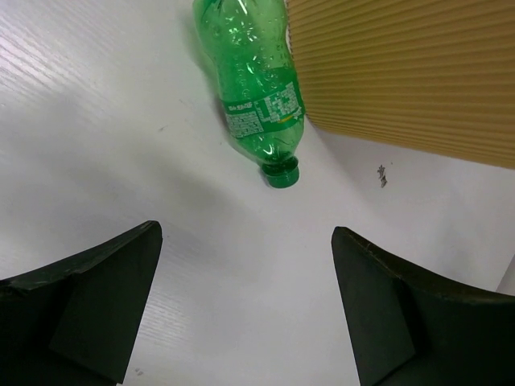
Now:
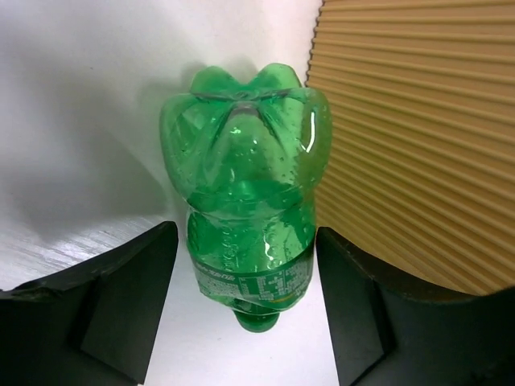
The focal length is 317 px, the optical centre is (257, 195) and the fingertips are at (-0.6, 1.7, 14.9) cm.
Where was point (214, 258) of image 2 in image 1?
[235, 90]
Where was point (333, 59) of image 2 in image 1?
out of view
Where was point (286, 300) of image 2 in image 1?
[288, 120]
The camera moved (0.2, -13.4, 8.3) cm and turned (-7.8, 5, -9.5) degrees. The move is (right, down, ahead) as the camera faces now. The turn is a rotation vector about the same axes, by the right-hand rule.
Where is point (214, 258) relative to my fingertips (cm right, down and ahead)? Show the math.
Match in image 1: (235, 90)
Lens distortion: small
Without the rotation = (235, 90) rotated by (7.8, -5, 9.5) degrees = (228, 34)
Shift in y = 34 - 258 = -224 px
Pixels from centre = 34 - 195 = -161 px
Depth = (focal length * move down - pixels from centre * move ahead) / shift = (317 * (-13.4) - (-161) * 8.3) / (-224) = (-4247.8 - (-1336.3)) / (-224) = -2911.5 / (-224) = 13.0 cm
Right of the camera = (x - centre x) * depth / focal length = (214 - 257) * 13.0 / 317 = -1.8 cm
Down from the camera = (y - centre y) * depth / focal length = (258 - 195) * 13.0 / 317 = 2.6 cm
From the fingertips = (right, down, depth) - fingertips = (-1.8, 2.6, 13.0) - (-0.6, 1.7, 14.9) = (-1.2, 0.9, -1.9) cm
Between the fingers? yes
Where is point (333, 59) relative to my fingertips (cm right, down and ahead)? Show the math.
Match in image 1: out of view, so can't triangulate
Depth ~ 14.6 cm
Right of the camera = (x - centre x) * depth / focal length = (333 - 257) * 14.6 / 317 = 3.5 cm
Down from the camera = (y - centre y) * depth / focal length = (59 - 195) * 14.6 / 317 = -6.3 cm
From the fingertips = (right, down, depth) - fingertips = (3.5, -6.3, 14.6) - (-0.6, 1.7, 14.9) = (4.1, -8.0, -0.3) cm
Between the fingers? no
